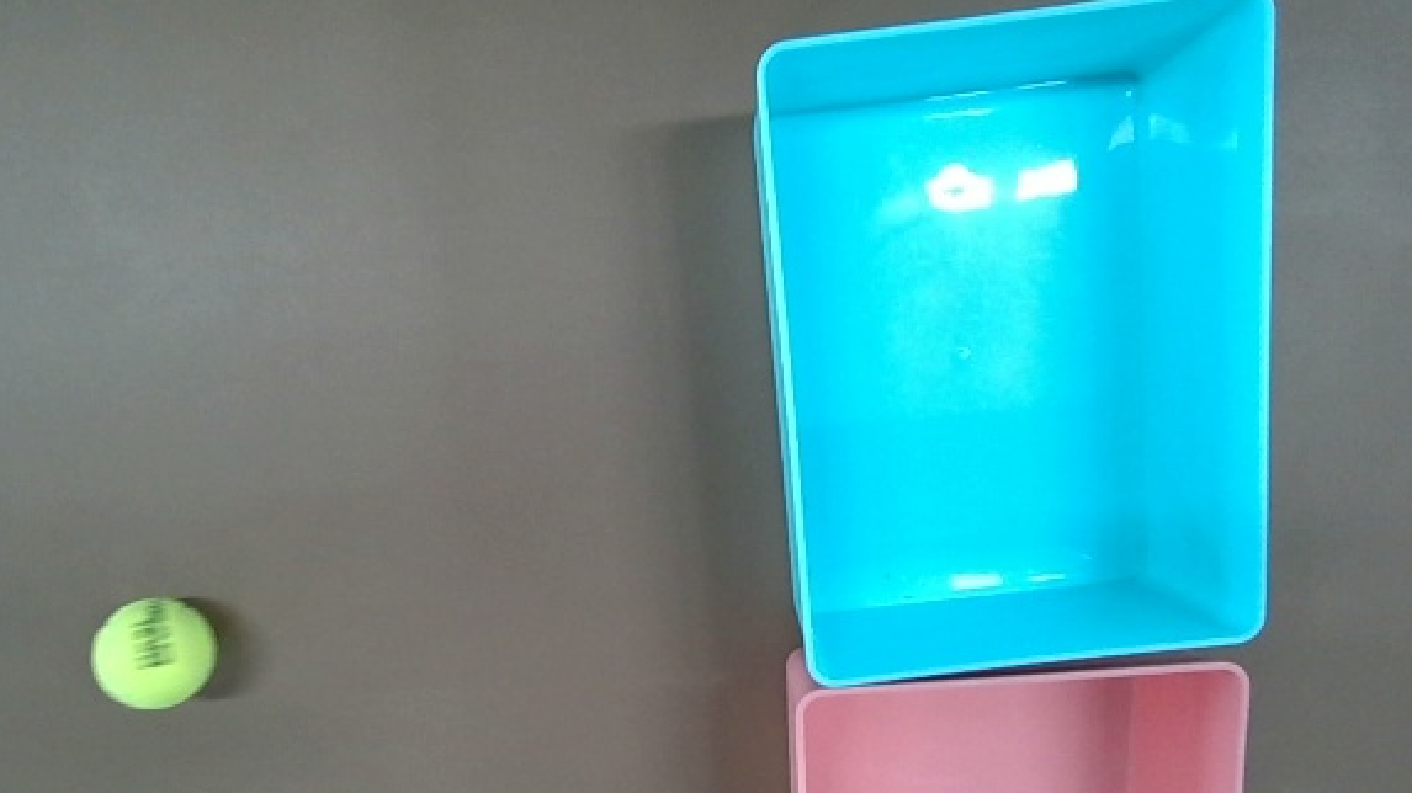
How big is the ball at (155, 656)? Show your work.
Physical size ≈ 6.9 cm
Edges: (155, 597), (155, 710)
Size in pixels = 710 - 597 = 113 px
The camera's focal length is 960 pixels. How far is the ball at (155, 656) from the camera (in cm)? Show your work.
Distance from the camera = focal length * physical size / size in pixels = 960 * 6.9 / 113 = 58.6 cm
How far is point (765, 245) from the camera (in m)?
0.527
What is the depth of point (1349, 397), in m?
0.565
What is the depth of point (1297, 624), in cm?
59.0
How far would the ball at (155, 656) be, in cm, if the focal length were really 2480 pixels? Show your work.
Distance from the camera = focal length * physical size / size in pixels = 2480 * 6.9 / 113 = 151.4 cm
